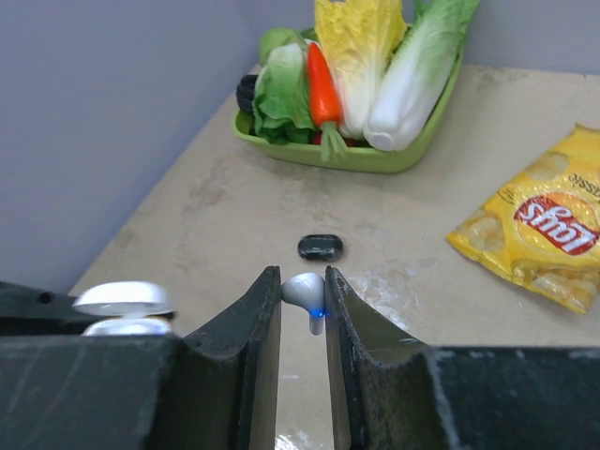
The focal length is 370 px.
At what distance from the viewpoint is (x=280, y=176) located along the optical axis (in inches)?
25.50

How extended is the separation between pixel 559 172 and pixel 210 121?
0.661 meters

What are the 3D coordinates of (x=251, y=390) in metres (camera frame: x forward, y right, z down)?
(0.062, -0.009, 0.027)

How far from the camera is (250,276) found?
0.564 meters

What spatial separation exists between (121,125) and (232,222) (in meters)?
0.306

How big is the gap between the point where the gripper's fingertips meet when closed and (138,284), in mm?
103

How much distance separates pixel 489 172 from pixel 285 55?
343mm

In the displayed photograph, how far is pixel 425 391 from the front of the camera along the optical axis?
0.110ft

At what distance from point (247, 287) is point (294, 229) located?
115 mm

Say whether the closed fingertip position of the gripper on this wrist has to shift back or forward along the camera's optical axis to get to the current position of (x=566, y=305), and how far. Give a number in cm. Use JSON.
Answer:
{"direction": "forward", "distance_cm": 21.1}

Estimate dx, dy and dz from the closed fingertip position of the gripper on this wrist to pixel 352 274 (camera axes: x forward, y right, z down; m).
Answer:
(0.356, 0.064, 0.042)

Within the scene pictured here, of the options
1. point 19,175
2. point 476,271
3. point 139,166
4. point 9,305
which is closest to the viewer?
point 9,305

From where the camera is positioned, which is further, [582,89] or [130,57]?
[130,57]

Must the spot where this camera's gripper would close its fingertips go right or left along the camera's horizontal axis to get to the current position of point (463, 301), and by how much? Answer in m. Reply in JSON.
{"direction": "right", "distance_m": 0.187}

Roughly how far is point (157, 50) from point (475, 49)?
1.915ft

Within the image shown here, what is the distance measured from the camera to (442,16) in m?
0.491

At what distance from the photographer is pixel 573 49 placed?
1.717 ft

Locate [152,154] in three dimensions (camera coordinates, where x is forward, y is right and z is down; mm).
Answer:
(770, -325, -160)

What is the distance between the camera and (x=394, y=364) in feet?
0.140

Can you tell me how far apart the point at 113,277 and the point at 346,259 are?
438mm

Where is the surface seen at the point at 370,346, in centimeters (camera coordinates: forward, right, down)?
(7.1, 1.2, 2.2)

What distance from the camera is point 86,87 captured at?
2.091ft

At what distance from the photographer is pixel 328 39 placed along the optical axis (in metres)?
0.511

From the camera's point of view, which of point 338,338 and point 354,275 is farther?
point 354,275

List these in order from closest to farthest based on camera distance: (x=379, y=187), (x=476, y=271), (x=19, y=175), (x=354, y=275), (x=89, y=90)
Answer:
(x=476, y=271) → (x=354, y=275) → (x=379, y=187) → (x=19, y=175) → (x=89, y=90)

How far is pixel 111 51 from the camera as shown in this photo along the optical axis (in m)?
0.650

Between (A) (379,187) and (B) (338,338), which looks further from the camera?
(A) (379,187)
